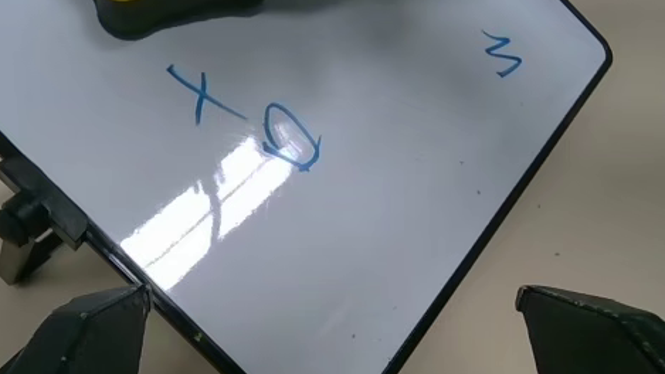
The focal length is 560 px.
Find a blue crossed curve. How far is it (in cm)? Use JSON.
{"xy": [200, 89], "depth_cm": 19.7}
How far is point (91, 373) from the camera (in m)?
0.074
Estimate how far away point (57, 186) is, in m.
0.167
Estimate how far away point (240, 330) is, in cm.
17.4
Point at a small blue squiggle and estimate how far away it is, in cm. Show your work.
Position in the image: (270, 146)
Opposite edges: (264, 120), (314, 162)
Apparent size = sqrt((314 - 264)**2 + (162 - 120)**2) = 65 px
Physical size ~ 2.4 cm
Depth = focal length * physical size / apparent size = 560 * 2.4 / 65 = 20.7 cm
